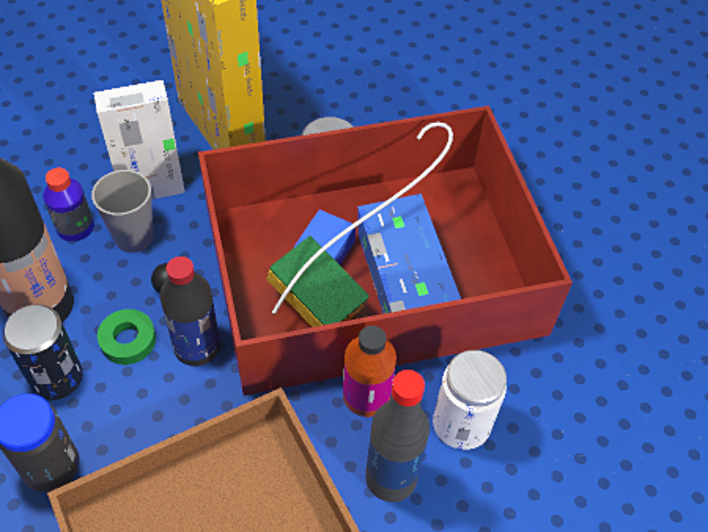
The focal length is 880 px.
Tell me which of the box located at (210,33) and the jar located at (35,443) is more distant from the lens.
the box

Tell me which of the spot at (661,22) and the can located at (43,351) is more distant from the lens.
the spot at (661,22)

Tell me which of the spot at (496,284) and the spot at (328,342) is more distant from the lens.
the spot at (496,284)

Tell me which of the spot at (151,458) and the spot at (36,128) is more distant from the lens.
the spot at (36,128)

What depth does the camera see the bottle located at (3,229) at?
942 mm

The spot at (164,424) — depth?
1045 mm

